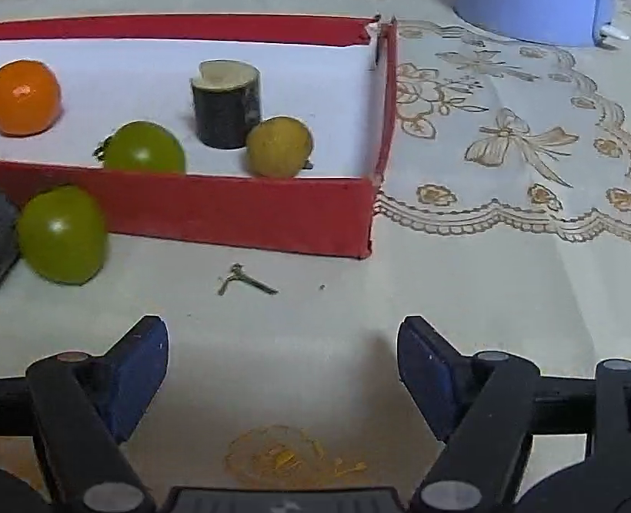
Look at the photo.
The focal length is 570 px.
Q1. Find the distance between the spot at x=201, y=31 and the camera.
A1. That's 35.9 cm.

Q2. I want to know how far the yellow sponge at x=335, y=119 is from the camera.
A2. I can't answer that: there isn't a yellow sponge in the photo.

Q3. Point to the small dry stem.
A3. x=243, y=280

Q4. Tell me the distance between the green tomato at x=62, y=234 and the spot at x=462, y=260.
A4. They're about 15.1 cm apart.

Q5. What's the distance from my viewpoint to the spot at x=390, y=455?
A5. About 15.4 cm.

